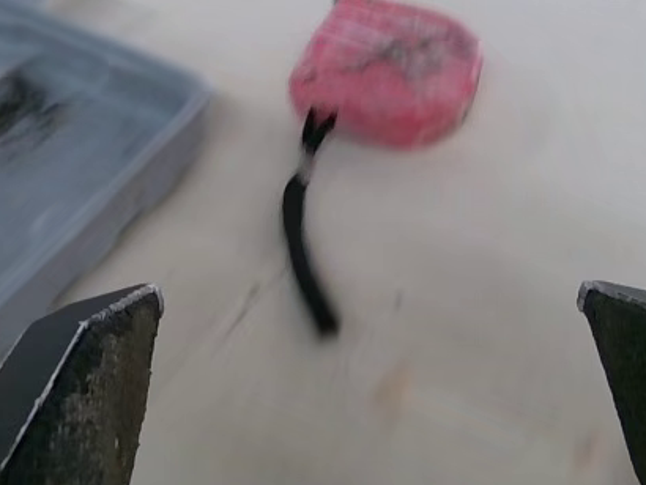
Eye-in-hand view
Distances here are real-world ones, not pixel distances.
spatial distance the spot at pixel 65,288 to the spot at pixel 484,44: 16.3 cm
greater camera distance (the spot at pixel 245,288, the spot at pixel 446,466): the spot at pixel 245,288
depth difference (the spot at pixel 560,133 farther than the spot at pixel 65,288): 3.6 cm
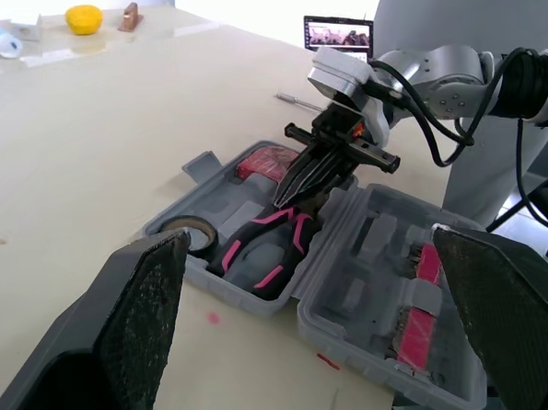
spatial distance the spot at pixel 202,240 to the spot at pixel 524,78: 31.0 cm
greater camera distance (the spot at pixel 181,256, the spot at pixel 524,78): the spot at pixel 524,78
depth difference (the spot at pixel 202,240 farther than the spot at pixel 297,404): 7.4 cm
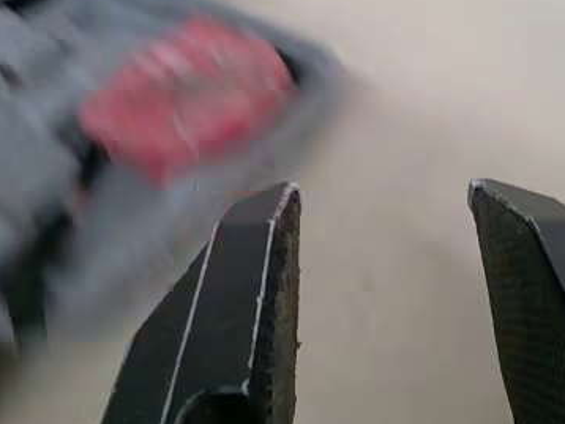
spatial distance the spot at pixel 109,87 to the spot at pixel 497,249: 13.6 cm
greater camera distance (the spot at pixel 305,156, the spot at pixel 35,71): the spot at pixel 35,71
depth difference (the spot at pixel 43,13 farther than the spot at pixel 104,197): 7.5 cm
